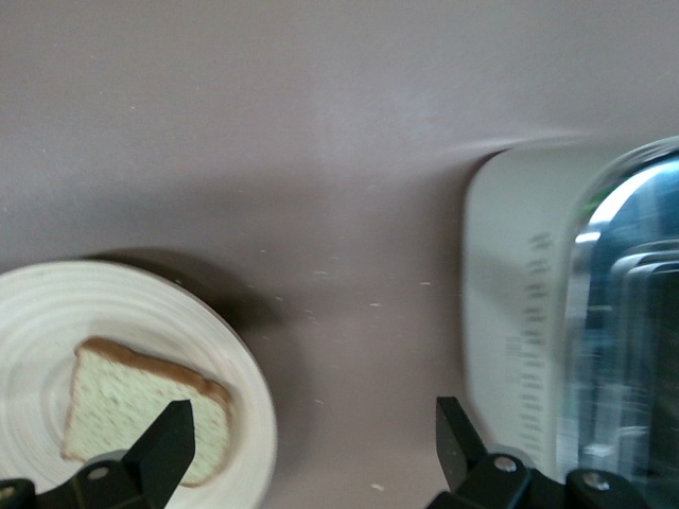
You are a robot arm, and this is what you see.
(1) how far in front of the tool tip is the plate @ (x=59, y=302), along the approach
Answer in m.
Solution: Approx. 0.172 meters.
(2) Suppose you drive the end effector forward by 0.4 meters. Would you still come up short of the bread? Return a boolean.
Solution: false
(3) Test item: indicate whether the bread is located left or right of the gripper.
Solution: I'm going with left.
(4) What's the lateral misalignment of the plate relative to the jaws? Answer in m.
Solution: 0.218 meters to the left, approximately.
